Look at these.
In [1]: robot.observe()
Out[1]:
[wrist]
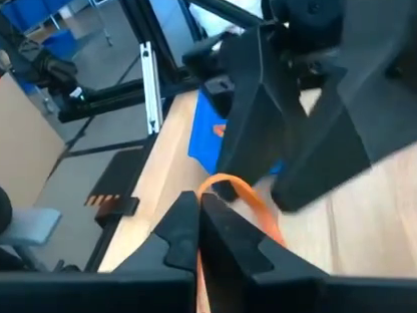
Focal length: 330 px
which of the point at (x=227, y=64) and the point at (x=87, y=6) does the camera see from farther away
the point at (x=87, y=6)
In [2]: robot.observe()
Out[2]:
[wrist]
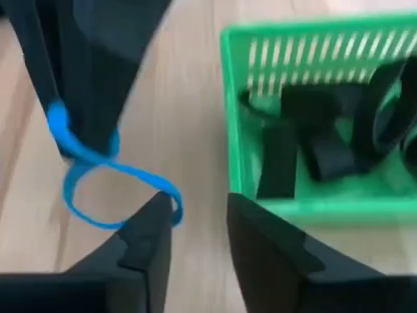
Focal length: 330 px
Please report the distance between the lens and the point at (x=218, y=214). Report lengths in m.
about 0.19 meters
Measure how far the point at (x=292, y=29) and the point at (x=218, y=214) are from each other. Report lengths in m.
about 0.11 meters
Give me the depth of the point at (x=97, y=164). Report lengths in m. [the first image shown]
about 2.02 meters
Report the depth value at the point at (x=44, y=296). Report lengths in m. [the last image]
about 0.03 meters
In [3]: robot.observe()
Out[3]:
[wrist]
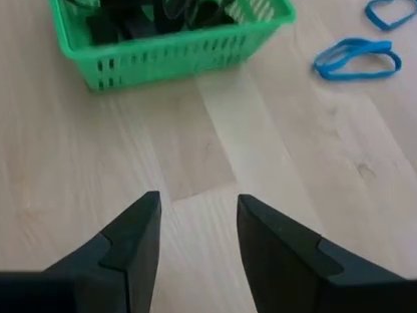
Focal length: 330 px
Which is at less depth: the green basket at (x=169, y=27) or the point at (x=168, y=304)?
the point at (x=168, y=304)
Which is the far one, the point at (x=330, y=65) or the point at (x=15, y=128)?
the point at (x=330, y=65)
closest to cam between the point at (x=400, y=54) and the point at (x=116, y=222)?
the point at (x=116, y=222)
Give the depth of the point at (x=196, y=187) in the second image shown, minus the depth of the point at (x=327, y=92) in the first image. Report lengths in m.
0.09 meters
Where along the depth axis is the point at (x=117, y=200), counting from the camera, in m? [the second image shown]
about 0.20 meters
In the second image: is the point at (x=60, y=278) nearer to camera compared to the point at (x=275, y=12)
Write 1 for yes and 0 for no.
1
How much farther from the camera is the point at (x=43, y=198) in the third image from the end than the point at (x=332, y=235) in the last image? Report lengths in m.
1.70 meters
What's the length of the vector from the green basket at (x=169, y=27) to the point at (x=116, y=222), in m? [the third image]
about 0.19 meters
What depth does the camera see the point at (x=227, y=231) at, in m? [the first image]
about 0.08 meters
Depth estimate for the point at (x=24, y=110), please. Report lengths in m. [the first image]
about 2.08 meters
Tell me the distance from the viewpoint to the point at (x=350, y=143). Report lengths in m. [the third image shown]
about 0.26 meters
